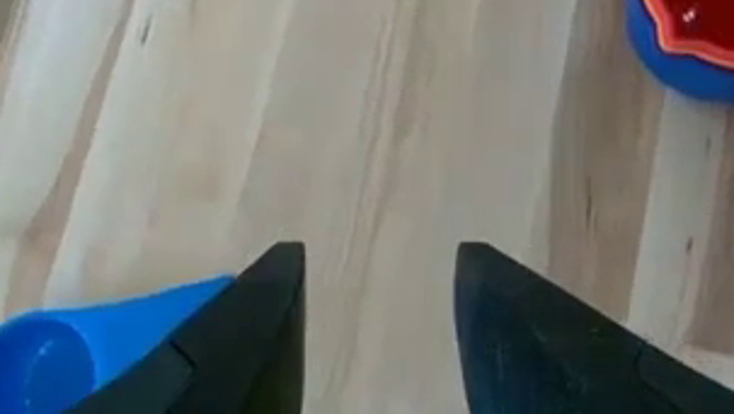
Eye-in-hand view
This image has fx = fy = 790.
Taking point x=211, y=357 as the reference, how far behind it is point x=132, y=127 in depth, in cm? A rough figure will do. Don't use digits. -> Thirty-two centimetres
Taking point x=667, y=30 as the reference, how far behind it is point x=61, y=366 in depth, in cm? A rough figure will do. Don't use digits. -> Seven centimetres
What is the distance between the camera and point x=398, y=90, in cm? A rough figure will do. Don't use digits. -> Thirty-seven centimetres
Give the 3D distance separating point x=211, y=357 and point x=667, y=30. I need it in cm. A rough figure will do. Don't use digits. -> Twenty-six centimetres
